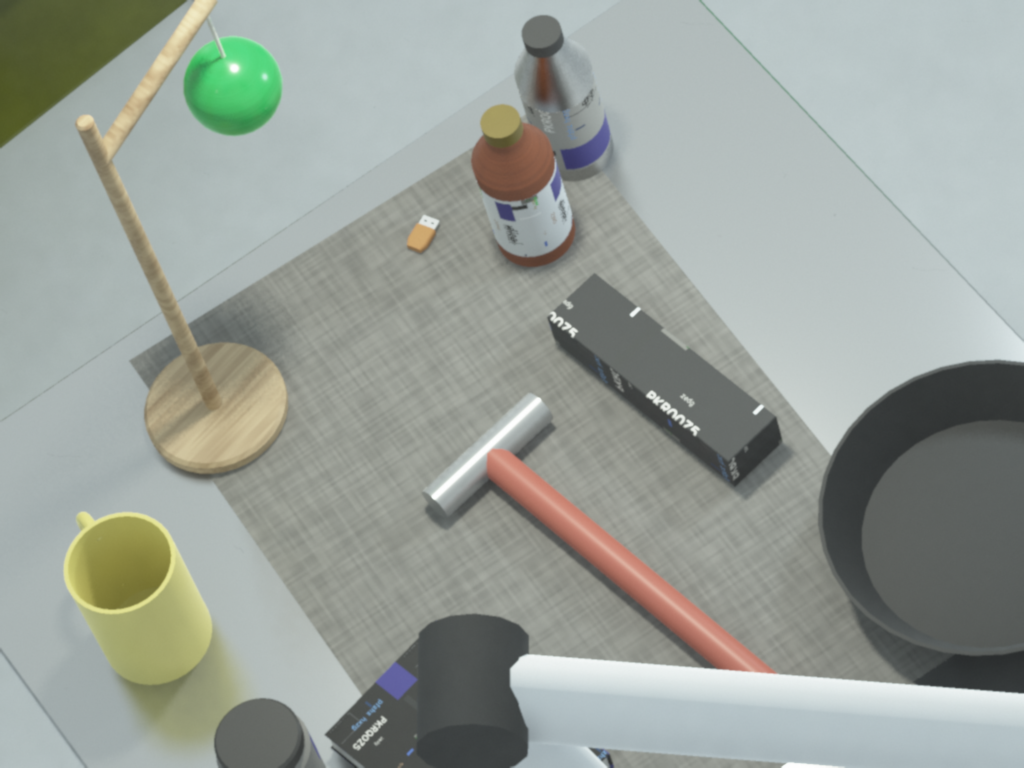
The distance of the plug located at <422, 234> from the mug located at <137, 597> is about 1.2 feet.
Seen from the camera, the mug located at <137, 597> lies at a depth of 10.8 feet.
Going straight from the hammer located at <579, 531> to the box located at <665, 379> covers 0.4 feet.
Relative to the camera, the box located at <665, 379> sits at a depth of 10.7 feet.
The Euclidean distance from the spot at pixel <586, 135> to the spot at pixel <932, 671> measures 1.7 feet.
